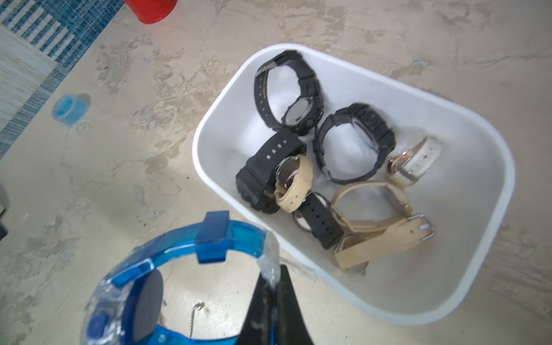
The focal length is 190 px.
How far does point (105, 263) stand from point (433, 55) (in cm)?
49.5

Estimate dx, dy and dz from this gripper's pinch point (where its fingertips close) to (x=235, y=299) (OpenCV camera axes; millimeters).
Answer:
(-41, 79, 115)

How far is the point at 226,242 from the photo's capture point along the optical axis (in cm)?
8.2

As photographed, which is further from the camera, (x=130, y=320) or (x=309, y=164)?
(x=309, y=164)

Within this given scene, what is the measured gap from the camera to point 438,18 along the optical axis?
0.260 metres

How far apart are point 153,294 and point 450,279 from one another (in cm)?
18.1

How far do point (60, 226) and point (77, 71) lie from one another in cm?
29.6

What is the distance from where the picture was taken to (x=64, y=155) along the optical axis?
330 millimetres

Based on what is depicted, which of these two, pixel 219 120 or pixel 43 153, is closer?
pixel 219 120

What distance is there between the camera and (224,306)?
21.1 centimetres

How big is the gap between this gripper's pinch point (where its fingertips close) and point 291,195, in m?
0.083

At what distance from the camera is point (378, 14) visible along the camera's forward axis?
28.3cm

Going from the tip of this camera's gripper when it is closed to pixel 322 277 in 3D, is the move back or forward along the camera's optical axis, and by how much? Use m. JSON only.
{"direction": "forward", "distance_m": 0.045}

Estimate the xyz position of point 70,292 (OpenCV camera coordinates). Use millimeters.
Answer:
(-266, 148, 254)

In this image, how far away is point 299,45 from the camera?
0.682 feet

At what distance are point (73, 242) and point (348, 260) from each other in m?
0.366

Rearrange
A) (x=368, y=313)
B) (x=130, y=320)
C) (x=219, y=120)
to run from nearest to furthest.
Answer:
1. (x=130, y=320)
2. (x=368, y=313)
3. (x=219, y=120)

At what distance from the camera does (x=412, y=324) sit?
12.3 cm

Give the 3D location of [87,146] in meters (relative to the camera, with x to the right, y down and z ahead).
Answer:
(-0.310, -0.038, 0.325)

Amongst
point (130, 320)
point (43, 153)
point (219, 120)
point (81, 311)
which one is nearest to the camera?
point (130, 320)

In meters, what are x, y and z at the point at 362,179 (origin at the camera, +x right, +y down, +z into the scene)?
(0.089, 0.008, 0.193)

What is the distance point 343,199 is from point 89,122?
1.428 feet

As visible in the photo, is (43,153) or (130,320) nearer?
(130,320)

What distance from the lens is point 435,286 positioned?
14.1 centimetres

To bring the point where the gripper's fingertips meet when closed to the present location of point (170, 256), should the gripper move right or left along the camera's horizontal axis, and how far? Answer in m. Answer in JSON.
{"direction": "left", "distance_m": 0.043}

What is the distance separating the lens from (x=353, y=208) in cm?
21.1

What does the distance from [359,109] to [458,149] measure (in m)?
0.090
